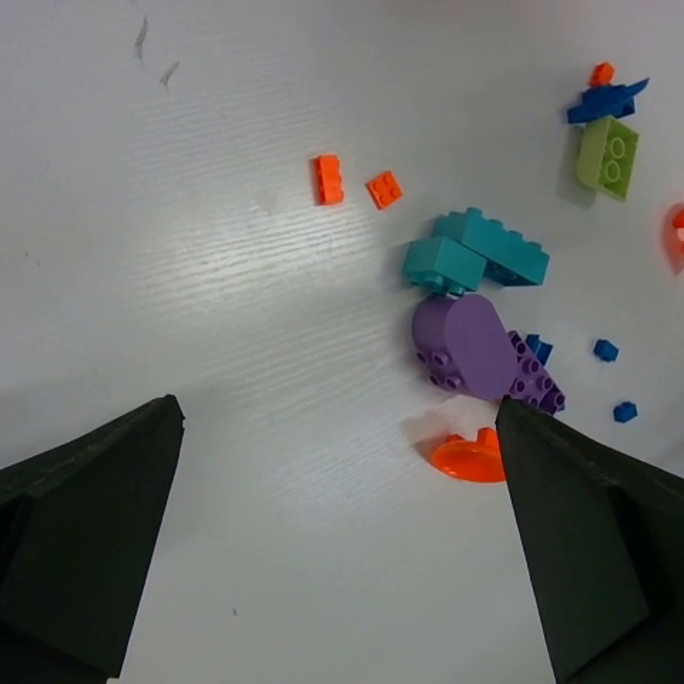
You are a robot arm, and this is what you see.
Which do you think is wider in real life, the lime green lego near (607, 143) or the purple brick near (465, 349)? purple brick
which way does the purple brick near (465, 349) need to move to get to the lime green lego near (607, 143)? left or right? right
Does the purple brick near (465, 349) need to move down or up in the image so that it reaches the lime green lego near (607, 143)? up
